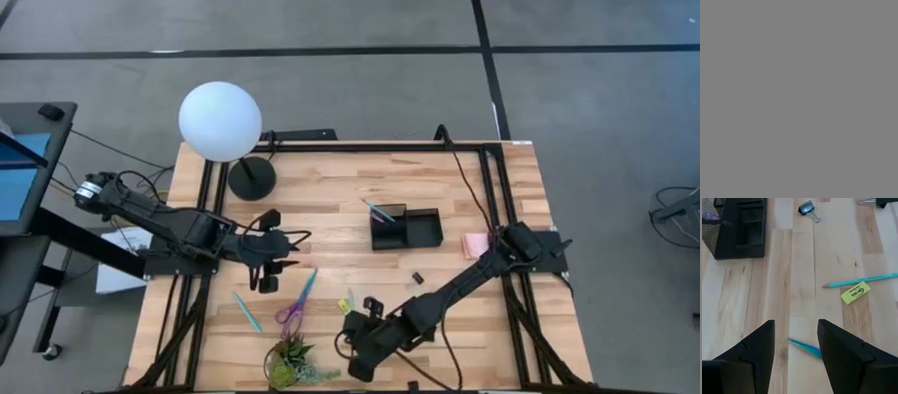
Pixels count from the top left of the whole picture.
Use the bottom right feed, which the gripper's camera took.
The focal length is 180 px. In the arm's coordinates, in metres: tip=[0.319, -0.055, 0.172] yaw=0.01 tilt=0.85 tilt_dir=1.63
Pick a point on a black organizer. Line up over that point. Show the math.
Black organizer: at (737, 225)
Going straight down, the gripper lands at: (796, 367)
Offset right in the picture ≈ -0.105 m
Offset up in the picture ≈ 0.258 m
Picture right, in the arm's axes = (cos(yaw), sin(yaw)) = (cos(0.01), sin(0.01)) = (1.000, 0.010)
Picture up, in the arm's axes = (-sin(yaw), cos(yaw)) = (-0.010, 1.000)
Move = offset right · picture right + offset up · picture up = -0.105 · (1.000, 0.010) + 0.258 · (-0.010, 1.000) = (-0.108, 0.257) m
New position = tip + move = (0.319, -0.055) + (-0.108, 0.257) = (0.211, 0.202) m
Distance to move = √((-0.108)² + 0.257²) = 0.279 m
Lined up already (within 0.02 m)? 0.279 ≥ 0.02, so no
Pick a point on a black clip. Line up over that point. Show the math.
Black clip: at (807, 208)
Going straight down, the gripper lands at: (796, 367)
Offset right in the picture ≈ 0.040 m
Offset up in the picture ≈ 0.333 m
Picture right, in the arm's axes = (cos(yaw), sin(yaw)) = (cos(0.01), sin(0.01)) = (1.000, 0.010)
Picture up, in the arm's axes = (-sin(yaw), cos(yaw)) = (-0.010, 1.000)
Move = offset right · picture right + offset up · picture up = 0.040 · (1.000, 0.010) + 0.333 · (-0.010, 1.000) = (0.037, 0.333) m
New position = tip + move = (0.319, -0.055) + (0.037, 0.333) = (0.356, 0.278) m
Distance to move = √(0.037² + 0.333²) = 0.335 m
Lined up already (within 0.02 m)? 0.335 ≥ 0.02, so no
